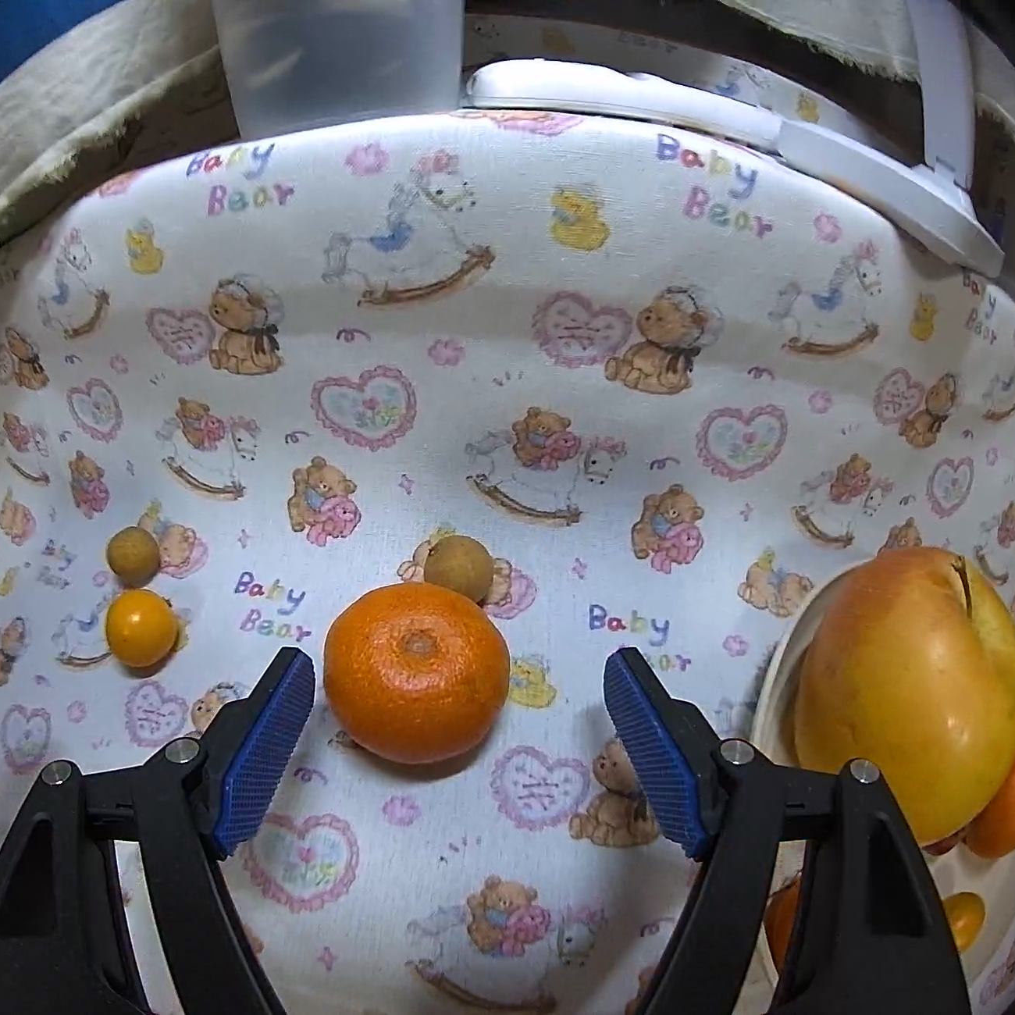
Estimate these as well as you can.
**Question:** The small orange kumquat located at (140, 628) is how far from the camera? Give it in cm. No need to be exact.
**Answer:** 14 cm, roughly.

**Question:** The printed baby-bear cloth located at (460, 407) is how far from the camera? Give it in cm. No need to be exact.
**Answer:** 15 cm, roughly.

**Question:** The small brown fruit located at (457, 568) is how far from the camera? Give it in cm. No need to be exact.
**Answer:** 15 cm, roughly.

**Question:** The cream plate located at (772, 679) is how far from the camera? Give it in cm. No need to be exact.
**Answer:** 11 cm, roughly.

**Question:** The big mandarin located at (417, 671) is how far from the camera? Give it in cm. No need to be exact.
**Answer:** 11 cm, roughly.

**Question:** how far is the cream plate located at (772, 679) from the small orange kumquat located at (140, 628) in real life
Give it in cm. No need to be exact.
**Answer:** Approximately 20 cm.

